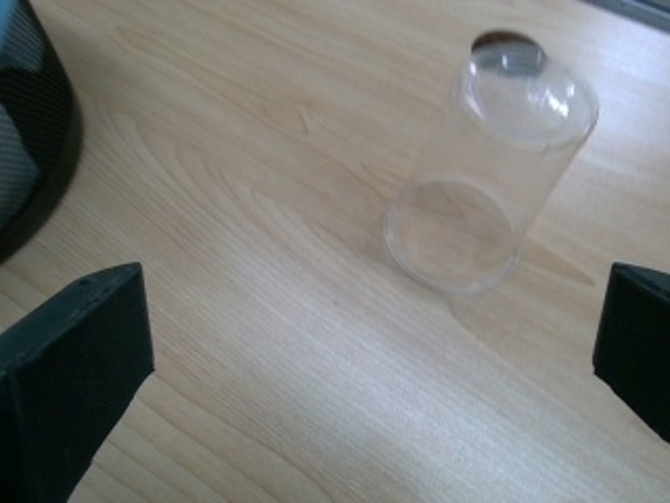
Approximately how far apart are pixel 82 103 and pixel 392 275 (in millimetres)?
204

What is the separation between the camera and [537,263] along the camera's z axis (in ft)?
0.740

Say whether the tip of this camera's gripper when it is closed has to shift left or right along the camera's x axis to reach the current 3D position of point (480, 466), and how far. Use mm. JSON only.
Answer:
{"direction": "right", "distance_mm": 51}

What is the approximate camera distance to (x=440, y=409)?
19.2cm

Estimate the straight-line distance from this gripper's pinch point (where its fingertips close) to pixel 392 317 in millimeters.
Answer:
102

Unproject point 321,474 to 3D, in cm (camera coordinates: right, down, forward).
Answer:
(-0.5, 8.8, 18.0)

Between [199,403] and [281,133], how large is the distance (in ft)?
0.490

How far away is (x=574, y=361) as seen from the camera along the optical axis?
204 millimetres

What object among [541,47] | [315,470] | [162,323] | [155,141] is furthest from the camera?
[541,47]

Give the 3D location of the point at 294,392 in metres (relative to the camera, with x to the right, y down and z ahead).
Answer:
(-0.017, 0.060, 0.193)

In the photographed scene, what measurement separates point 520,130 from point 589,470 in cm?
13.9

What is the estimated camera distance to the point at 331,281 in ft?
0.710

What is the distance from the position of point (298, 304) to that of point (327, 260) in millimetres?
26

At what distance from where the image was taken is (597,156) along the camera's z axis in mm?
258

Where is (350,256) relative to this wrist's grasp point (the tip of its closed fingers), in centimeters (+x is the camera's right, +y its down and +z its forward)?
(0.0, -0.4, 11.1)

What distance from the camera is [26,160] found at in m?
0.210

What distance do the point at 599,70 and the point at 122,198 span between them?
0.300 m

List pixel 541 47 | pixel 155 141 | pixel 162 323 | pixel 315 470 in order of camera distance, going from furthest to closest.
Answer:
pixel 541 47
pixel 155 141
pixel 162 323
pixel 315 470

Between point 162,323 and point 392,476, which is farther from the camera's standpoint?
point 162,323

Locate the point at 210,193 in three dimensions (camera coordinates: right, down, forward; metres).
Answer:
(-0.065, -0.030, 0.237)

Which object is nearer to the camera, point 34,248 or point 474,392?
point 474,392

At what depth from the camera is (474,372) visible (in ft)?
0.655

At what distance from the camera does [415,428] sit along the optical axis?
0.618 ft

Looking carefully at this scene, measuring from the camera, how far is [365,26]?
303mm

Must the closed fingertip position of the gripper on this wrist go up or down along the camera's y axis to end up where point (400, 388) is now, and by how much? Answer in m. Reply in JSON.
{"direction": "down", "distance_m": 0.052}

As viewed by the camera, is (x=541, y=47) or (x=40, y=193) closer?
(x=40, y=193)

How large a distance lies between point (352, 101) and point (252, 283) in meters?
0.128
